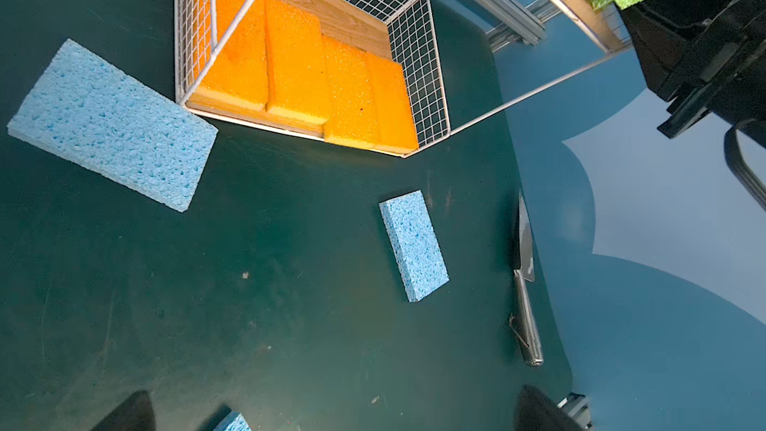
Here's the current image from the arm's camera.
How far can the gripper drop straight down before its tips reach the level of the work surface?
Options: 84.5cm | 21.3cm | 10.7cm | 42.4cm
21.3cm

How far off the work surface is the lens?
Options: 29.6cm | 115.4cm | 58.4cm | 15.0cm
29.6cm

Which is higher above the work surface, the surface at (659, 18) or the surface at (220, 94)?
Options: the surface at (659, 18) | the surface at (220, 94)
the surface at (659, 18)

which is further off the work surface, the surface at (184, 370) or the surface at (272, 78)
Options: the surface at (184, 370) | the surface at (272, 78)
the surface at (272, 78)

